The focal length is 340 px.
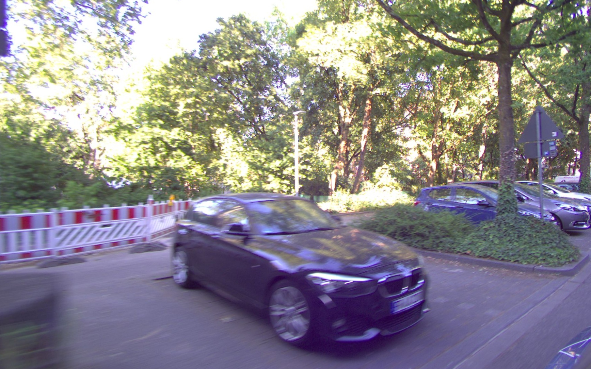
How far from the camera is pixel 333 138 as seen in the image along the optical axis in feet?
83.2

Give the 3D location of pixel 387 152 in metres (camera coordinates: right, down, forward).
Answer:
(6.25, -2.11, 22.77)

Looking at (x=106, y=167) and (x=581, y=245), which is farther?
(x=106, y=167)

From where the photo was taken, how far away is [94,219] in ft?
24.8

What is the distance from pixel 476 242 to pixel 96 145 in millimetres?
40531

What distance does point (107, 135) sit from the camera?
13.7 meters

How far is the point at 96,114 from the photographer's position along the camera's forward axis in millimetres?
38399

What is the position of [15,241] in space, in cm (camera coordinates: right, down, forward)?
(-748, 147, 910)

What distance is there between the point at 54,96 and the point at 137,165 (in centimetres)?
3063

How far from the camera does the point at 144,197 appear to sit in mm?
11630

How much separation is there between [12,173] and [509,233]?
13449 millimetres

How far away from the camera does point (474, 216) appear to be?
9.02m

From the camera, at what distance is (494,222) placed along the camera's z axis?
705 cm

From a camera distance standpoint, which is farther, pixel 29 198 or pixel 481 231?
pixel 29 198

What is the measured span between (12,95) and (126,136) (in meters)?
10.1

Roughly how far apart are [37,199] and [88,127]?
97.9 ft

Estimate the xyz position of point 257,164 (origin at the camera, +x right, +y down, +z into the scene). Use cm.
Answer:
(-171, -86, 1526)

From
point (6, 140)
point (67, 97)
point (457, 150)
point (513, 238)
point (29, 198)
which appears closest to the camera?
point (513, 238)

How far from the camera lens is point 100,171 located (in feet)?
46.0

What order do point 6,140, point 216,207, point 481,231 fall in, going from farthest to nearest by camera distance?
point 6,140
point 481,231
point 216,207

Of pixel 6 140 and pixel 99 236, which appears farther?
pixel 6 140

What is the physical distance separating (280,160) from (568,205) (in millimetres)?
10297

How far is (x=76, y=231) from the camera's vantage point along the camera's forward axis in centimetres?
1014
